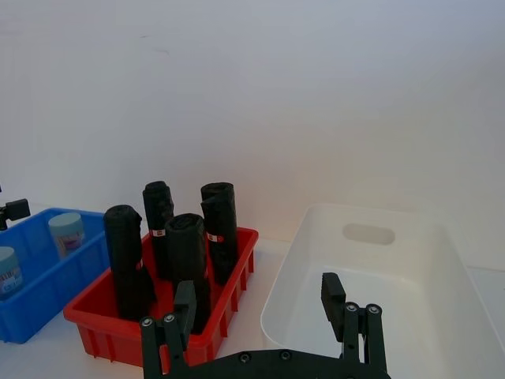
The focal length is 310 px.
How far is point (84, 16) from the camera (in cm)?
55.4
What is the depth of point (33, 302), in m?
0.393
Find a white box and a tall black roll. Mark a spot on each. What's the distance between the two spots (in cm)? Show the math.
White box: at (395, 260), depth ~ 48.3 cm
Tall black roll: at (185, 228), depth ~ 33.8 cm
Gap across the image ~ 30.5 cm
Depth gap = 48.3 - 33.8 = 14.5 cm
Distance = sqrt(gap across the image**2 + depth gap**2) = sqrt(30.5**2 + 14.5**2) = 33.8 cm
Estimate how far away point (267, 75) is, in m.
0.506
